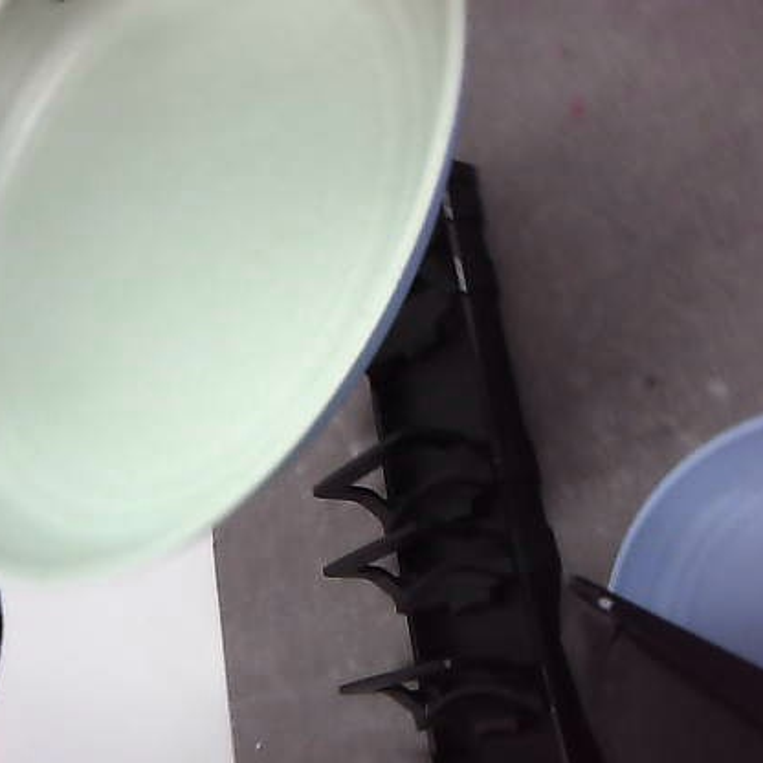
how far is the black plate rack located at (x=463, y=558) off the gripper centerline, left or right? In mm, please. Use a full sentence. To line the gripper up with the black plate rack located at (x=463, y=558), it needs to move 97 mm right.
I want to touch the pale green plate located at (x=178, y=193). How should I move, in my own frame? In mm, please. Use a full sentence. Getting the fingertips onto the pale green plate located at (x=178, y=193) requires moving 34 mm left, 52 mm up and 170 mm forward.
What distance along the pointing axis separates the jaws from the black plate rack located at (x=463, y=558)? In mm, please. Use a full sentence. In the pointing direction, the distance still to close between the jaws and the black plate rack located at (x=463, y=558) is 283 mm.
